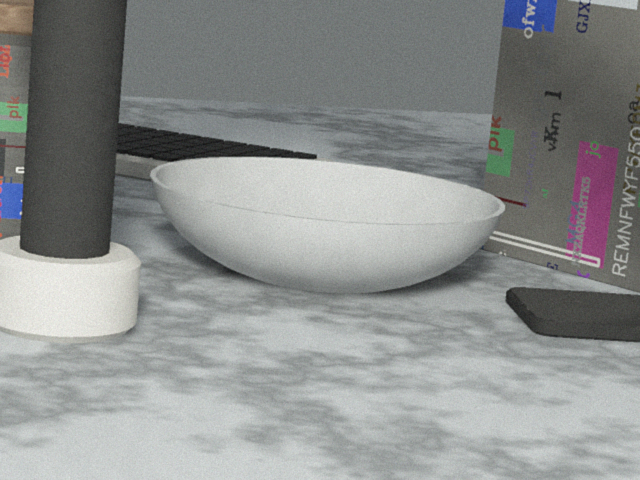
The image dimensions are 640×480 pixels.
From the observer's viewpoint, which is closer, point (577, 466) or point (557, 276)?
point (577, 466)

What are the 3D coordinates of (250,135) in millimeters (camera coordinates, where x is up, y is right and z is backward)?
(87, -58, -1410)

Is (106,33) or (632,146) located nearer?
(106,33)

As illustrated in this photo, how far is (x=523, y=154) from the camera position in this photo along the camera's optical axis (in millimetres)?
995

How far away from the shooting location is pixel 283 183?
0.988 metres

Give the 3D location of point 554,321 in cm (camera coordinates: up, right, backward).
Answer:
(-4.0, 11.4, -82.4)

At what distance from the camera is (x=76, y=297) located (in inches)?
28.60

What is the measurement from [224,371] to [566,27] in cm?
35.7

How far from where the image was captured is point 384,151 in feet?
4.567

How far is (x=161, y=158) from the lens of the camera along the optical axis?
3.777ft

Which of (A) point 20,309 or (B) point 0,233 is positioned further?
(B) point 0,233

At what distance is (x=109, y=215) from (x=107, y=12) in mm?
90

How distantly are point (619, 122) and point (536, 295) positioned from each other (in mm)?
129

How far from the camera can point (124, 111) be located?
58.38 inches

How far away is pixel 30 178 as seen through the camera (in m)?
0.736

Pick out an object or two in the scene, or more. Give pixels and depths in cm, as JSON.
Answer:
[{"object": "bowl", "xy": [321, 241], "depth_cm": 81.7}]

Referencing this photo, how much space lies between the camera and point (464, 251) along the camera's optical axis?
86.0 centimetres

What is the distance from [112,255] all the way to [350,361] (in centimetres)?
11.5
